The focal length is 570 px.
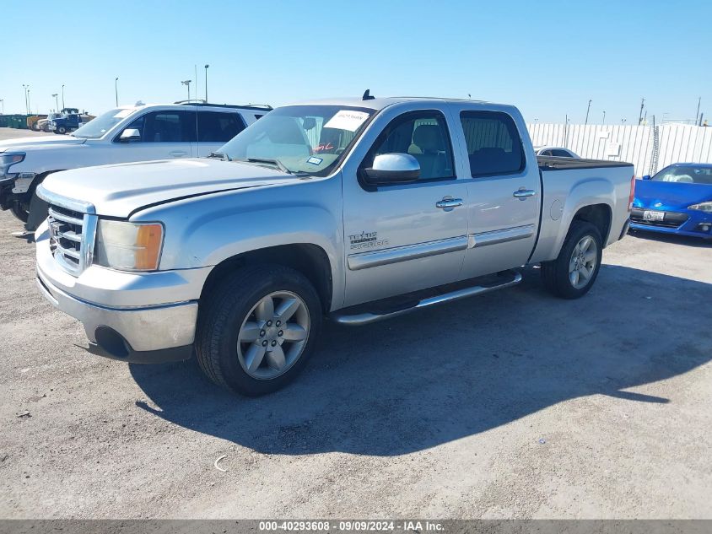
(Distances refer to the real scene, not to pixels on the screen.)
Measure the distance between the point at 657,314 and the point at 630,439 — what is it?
9.62 ft

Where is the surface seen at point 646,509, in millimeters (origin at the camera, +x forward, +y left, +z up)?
(2827, -1453, -1210)

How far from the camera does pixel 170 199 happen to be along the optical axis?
3.28 meters

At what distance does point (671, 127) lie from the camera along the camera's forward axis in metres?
19.8

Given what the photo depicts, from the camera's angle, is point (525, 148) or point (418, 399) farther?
point (525, 148)

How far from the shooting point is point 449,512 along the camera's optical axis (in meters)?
2.75

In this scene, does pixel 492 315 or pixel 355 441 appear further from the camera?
pixel 492 315

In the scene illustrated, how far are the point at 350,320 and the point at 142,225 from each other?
1572 mm

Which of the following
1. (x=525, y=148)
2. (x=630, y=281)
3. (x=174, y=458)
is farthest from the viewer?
(x=630, y=281)

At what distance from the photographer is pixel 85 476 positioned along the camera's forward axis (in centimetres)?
291

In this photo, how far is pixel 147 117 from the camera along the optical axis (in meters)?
9.03

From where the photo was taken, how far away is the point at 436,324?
17.4 feet

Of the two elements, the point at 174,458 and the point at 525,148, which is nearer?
the point at 174,458

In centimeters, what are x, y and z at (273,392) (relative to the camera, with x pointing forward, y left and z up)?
(381, 56, -85)

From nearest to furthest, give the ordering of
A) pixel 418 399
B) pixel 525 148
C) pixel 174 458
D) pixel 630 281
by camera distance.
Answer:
1. pixel 174 458
2. pixel 418 399
3. pixel 525 148
4. pixel 630 281

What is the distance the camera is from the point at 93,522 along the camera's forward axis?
8.46 ft

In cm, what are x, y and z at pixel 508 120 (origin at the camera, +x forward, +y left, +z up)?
(540, -145, 140)

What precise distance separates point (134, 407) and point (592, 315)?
4.39 metres

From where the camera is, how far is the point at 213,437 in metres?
3.30

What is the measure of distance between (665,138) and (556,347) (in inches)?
728

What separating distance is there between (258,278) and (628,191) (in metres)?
4.97

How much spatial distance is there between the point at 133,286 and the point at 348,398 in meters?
1.58

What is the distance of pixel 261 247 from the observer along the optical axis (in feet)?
11.5
